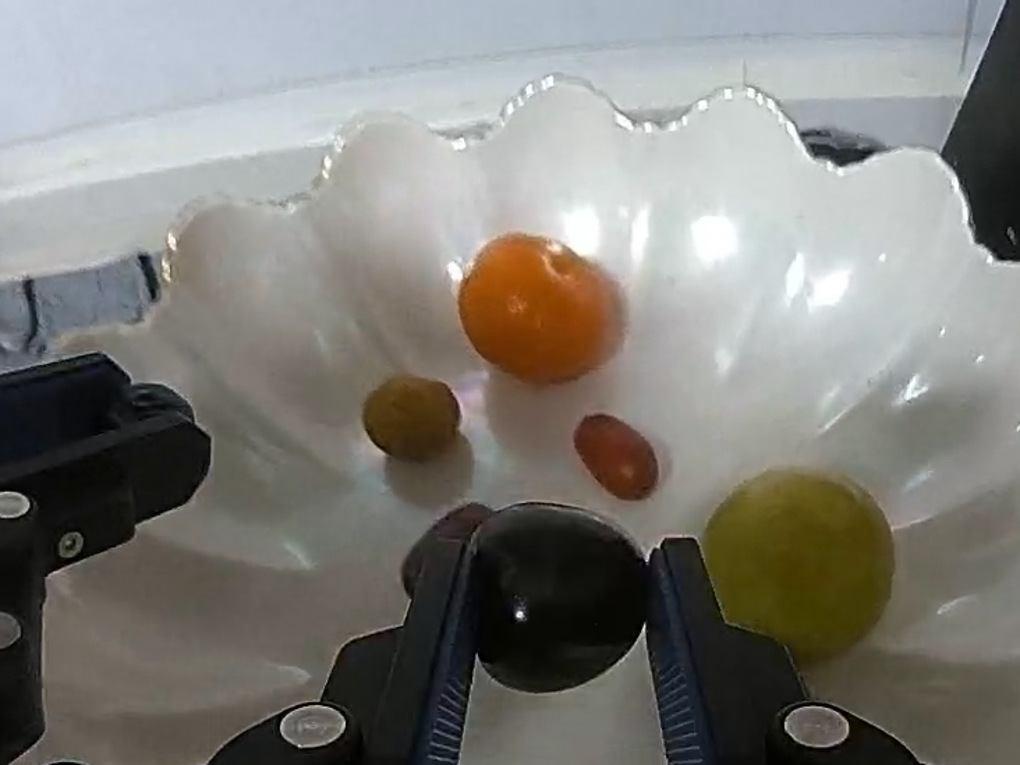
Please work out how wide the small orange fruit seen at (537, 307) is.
0.051 m
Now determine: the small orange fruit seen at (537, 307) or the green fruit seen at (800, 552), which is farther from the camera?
The small orange fruit
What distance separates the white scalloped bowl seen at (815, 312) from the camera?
0.256 m
